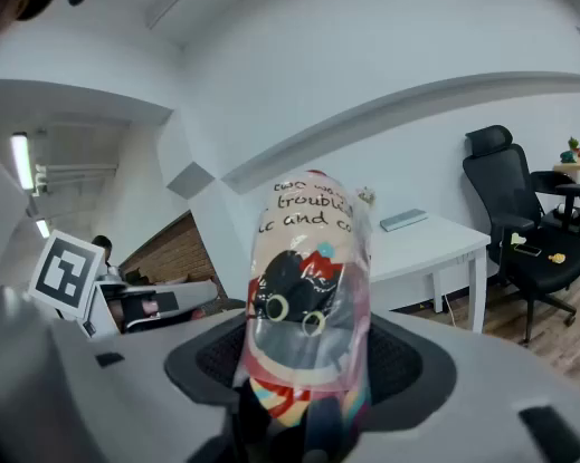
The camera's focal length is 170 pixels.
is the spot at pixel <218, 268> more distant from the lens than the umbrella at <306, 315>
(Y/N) Y
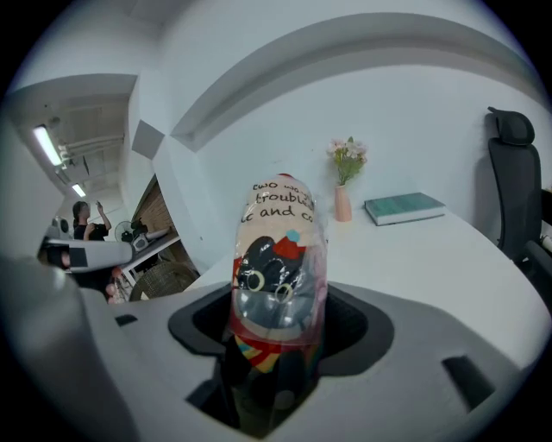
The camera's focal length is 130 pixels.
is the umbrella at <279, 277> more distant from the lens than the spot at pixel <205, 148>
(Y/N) N
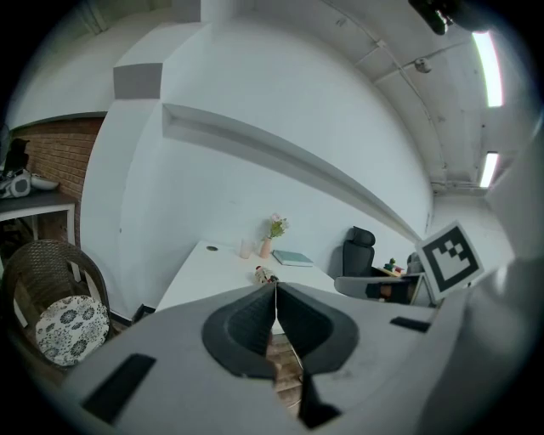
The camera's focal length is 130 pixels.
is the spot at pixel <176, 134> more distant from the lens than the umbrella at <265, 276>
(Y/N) Y
